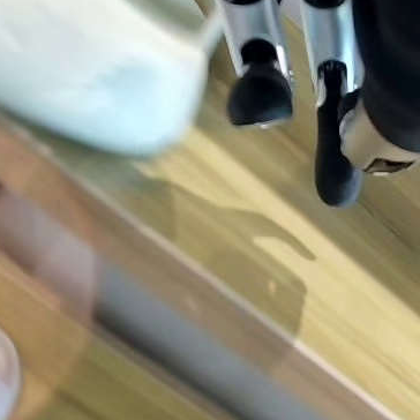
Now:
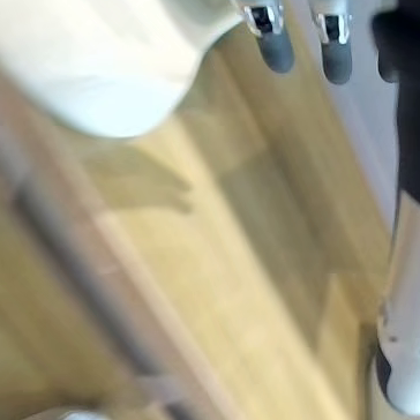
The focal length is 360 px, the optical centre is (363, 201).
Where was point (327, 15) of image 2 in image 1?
moved
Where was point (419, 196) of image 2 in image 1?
on the gripper
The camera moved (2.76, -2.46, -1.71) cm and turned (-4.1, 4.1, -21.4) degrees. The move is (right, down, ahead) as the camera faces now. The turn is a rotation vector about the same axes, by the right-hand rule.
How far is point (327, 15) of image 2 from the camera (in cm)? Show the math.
Same point in image 1: it moved, so can't triangulate
Depth by eye ≈ 14.9 cm
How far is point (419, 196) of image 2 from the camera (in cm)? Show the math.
Same point in image 1: it moves with the camera, so can't triangulate
Depth by eye ≈ 10.1 cm
